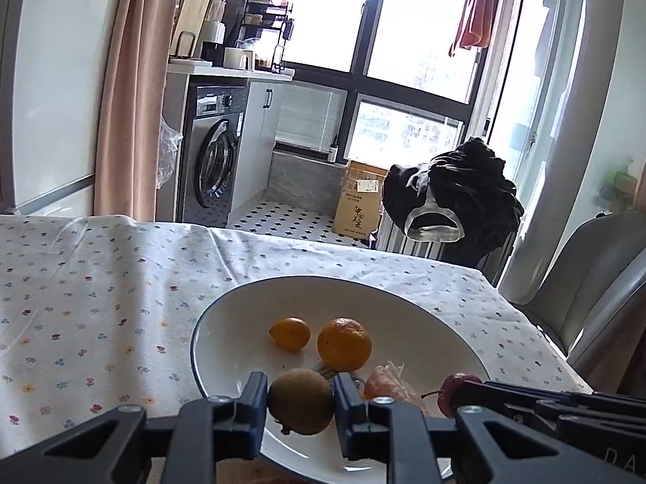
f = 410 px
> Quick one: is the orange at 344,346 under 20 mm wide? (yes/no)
no
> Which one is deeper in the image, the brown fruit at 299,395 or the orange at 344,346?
orange
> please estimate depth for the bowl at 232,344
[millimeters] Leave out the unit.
278
